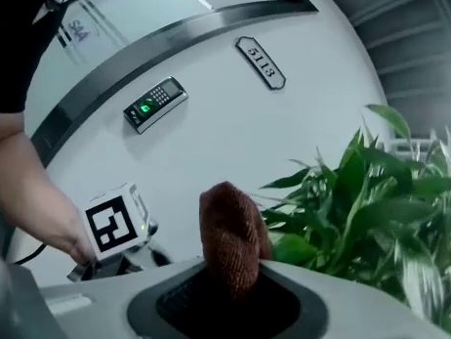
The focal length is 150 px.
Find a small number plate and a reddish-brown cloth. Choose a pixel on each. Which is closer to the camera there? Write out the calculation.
Small number plate: pixel (260, 62), depth ≈ 49.0 cm
Reddish-brown cloth: pixel (230, 235), depth ≈ 8.3 cm
Compare the depths: 8.3 < 49.0
Closer to the camera: reddish-brown cloth
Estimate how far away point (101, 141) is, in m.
0.347
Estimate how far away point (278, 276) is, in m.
0.072
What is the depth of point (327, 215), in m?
0.277
